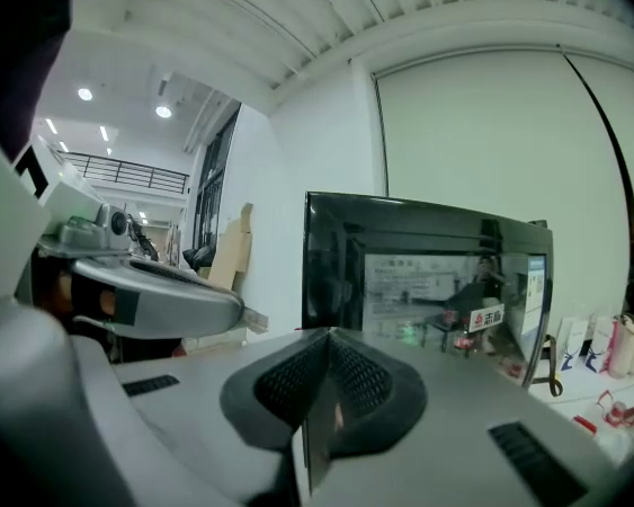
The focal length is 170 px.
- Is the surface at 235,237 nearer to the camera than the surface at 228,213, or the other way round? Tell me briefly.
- The surface at 235,237, by the look of it.
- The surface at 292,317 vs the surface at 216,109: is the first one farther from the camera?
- No.
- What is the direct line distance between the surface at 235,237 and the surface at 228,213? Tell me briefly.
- roughly 0.76 metres
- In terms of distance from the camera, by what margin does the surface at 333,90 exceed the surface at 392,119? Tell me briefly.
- Something like 0.15 metres.
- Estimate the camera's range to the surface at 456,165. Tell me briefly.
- Maybe 0.74 metres.
